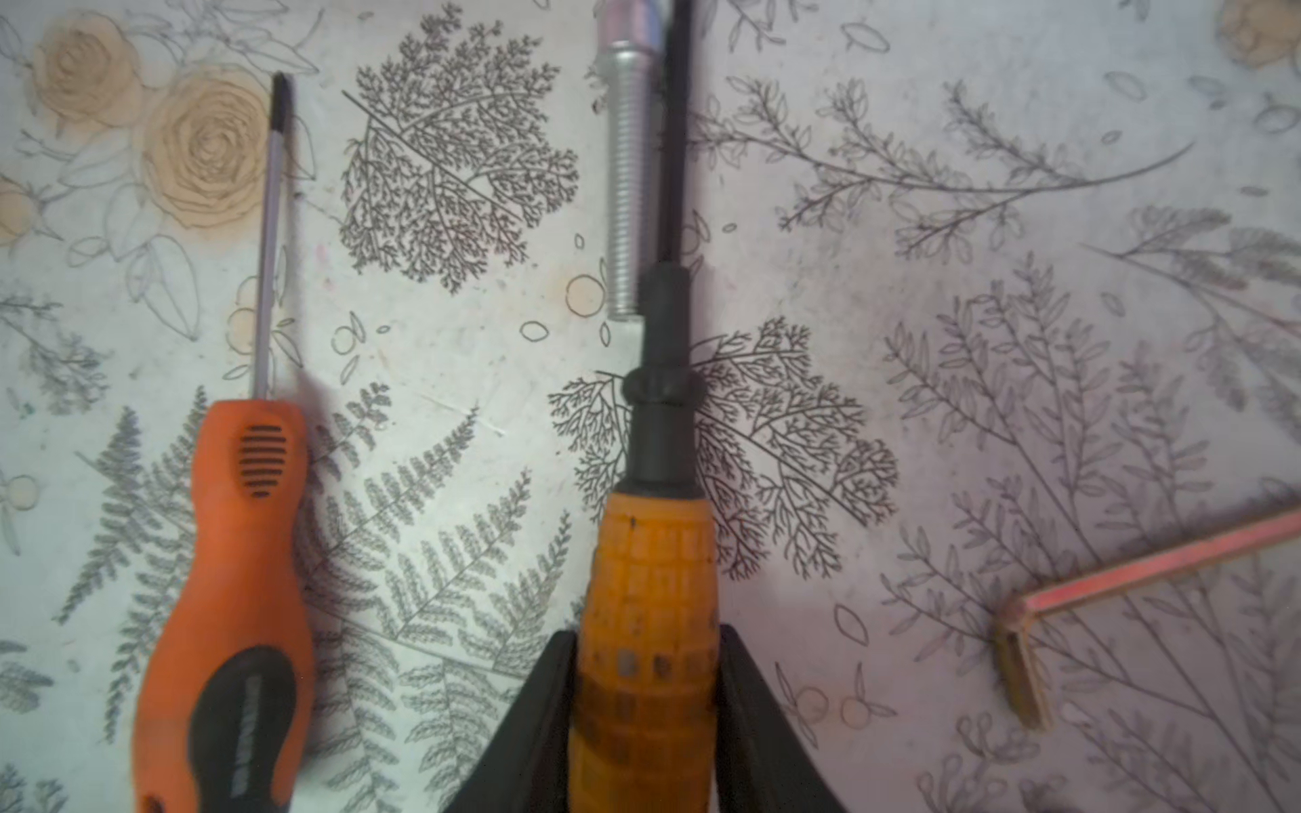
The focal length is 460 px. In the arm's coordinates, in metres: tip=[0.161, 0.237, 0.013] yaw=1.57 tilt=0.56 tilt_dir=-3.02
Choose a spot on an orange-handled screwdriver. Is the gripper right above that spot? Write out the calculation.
Orange-handled screwdriver: pixel (234, 564)
Where the gripper would land: (638, 655)
Gap right in the image ≈ -0.081 m
Gap up in the image ≈ 0.019 m
Image right, in the arm's axes = (cos(yaw), sin(yaw)) = (cos(1.57), sin(1.57)) = (0.001, 1.000)
Image up, in the arm's axes = (-sin(yaw), cos(yaw)) = (-1.000, 0.001)
Move = gap right · image right + gap up · image up = -0.081 · (0.001, 1.000) + 0.019 · (-1.000, 0.001) = (-0.019, -0.081) m
Goal = tip + move = (0.161, 0.237) + (-0.019, -0.081) = (0.142, 0.156) m
Distance to move = √((-0.019)² + (-0.081)²) = 0.083 m
Lined up (within 0.02 m)? 0.083 ≥ 0.02, so no
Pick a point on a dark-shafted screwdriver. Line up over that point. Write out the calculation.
Dark-shafted screwdriver: pixel (652, 564)
Where the gripper would land: (638, 655)
Gap right in the image ≈ 0.004 m
Gap up in the image ≈ 0.021 m
Image right, in the arm's axes = (cos(yaw), sin(yaw)) = (cos(1.57), sin(1.57)) = (0.001, 1.000)
Image up, in the arm's axes = (-sin(yaw), cos(yaw)) = (-1.000, 0.001)
Move = gap right · image right + gap up · image up = 0.004 · (0.001, 1.000) + 0.021 · (-1.000, 0.001) = (-0.021, 0.004) m
Goal = tip + move = (0.161, 0.237) + (-0.021, 0.004) = (0.140, 0.241) m
Distance to move = √((-0.021)² + 0.004²) = 0.021 m
Lined up to begin with (within 0.02 m)? 0.021 ≥ 0.02, so no
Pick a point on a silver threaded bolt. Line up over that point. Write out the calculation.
Silver threaded bolt: pixel (627, 177)
Where the gripper would land: (638, 655)
Gap right in the image ≈ -0.002 m
Gap up in the image ≈ 0.096 m
Image right, in the arm's axes = (cos(yaw), sin(yaw)) = (cos(1.57), sin(1.57)) = (0.001, 1.000)
Image up, in the arm's axes = (-sin(yaw), cos(yaw)) = (-1.000, 0.001)
Move = gap right · image right + gap up · image up = -0.002 · (0.001, 1.000) + 0.096 · (-1.000, 0.001) = (-0.096, -0.002) m
Goal = tip + move = (0.161, 0.237) + (-0.096, -0.002) = (0.065, 0.235) m
Distance to move = √((-0.096)² + (-0.002)²) = 0.096 m
Lined up to begin with (within 0.02 m)? 0.096 ≥ 0.02, so no
